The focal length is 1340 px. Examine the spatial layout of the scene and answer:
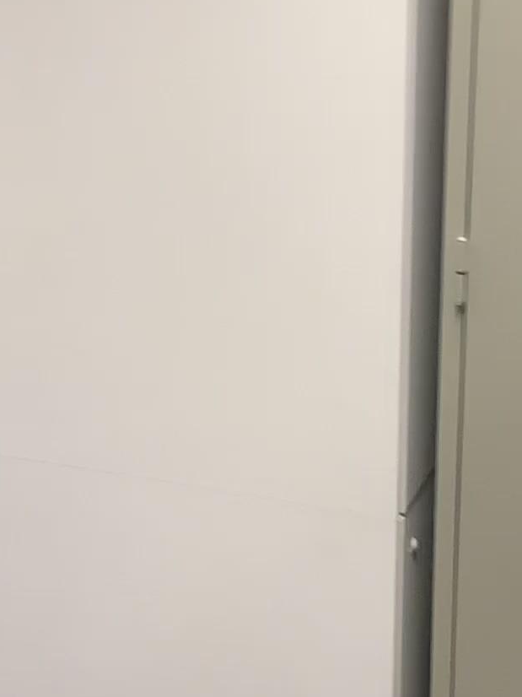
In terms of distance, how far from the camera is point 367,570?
195 centimetres

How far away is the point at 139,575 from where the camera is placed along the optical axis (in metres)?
2.11

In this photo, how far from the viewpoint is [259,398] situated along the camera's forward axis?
75.9 inches

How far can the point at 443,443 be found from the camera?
181 cm

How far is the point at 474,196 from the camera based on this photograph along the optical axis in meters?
1.69

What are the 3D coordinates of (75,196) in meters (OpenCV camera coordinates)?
(-0.27, -0.22, 1.94)

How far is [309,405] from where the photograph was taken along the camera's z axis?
1899 millimetres

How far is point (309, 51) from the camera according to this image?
5.69 ft

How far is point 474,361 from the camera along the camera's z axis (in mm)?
1762

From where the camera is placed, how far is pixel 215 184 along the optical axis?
185 cm
